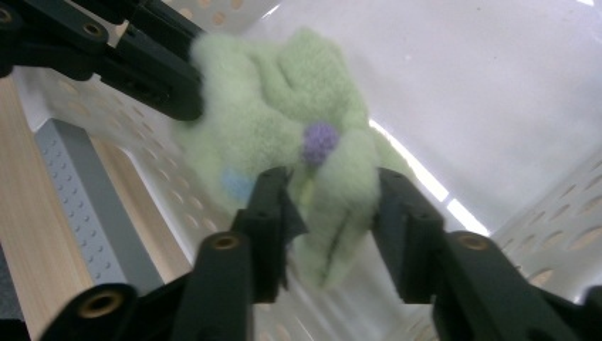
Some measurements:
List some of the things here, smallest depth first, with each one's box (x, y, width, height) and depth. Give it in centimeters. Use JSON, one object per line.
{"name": "gray plastic brick", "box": [35, 119, 128, 174], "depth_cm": 9.3}
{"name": "white plastic basket", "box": [16, 0, 586, 341], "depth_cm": 15.4}

